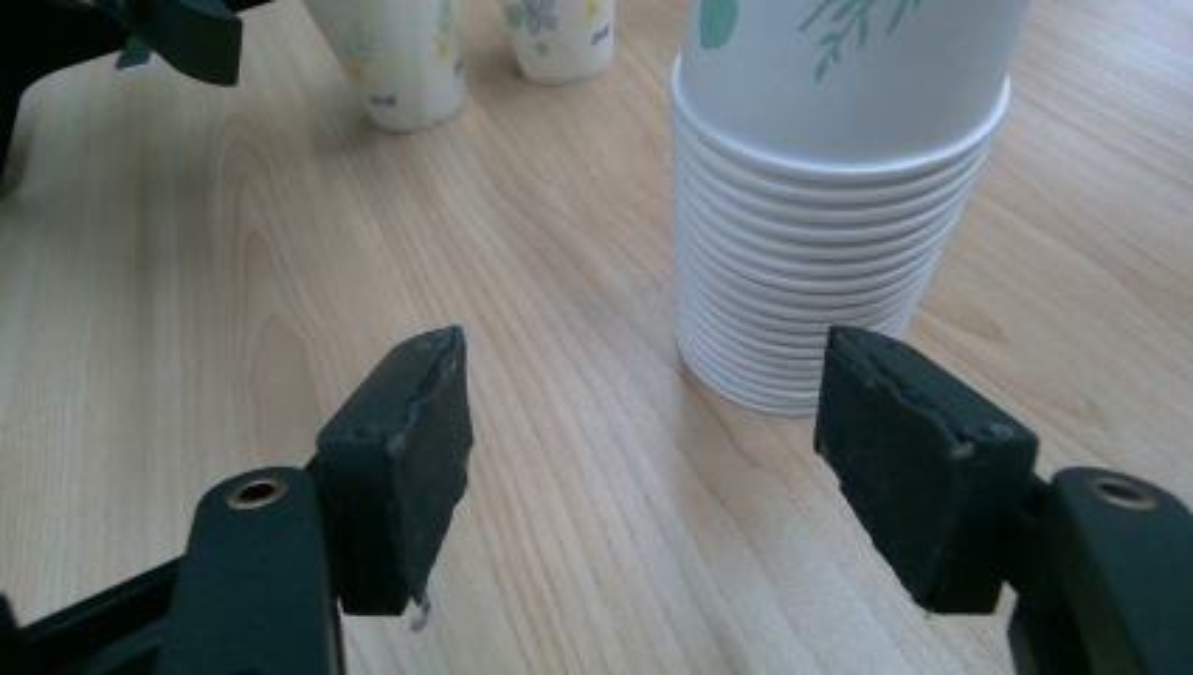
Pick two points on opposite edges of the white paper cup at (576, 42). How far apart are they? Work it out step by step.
Physical size ≈ 5.2 cm
Edge pixels: (513, 42), (614, 42)
Apparent size = 614 - 513 = 101 px
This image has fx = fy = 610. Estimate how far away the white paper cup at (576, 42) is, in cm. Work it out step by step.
Depth = focal length × physical size / apparent size = 610 × 5.2 / 101 = 31.4 cm
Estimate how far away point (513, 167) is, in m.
0.29
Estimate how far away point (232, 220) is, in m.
0.29
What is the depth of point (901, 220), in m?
0.13
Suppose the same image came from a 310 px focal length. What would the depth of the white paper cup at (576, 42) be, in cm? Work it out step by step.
Depth = focal length × physical size / apparent size = 310 × 5.2 / 101 = 16.0 cm
